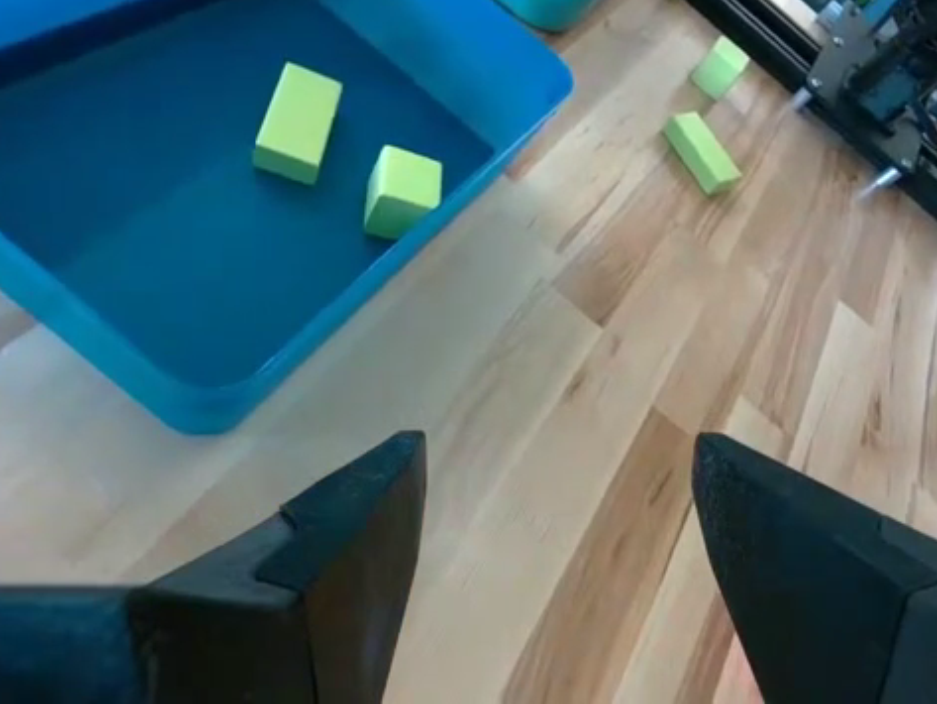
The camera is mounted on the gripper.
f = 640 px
wrist-cam gripper alignment to the blue tray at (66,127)	0.201 metres left and 0.053 metres up
the blue tray distance along gripper axis	0.190 metres
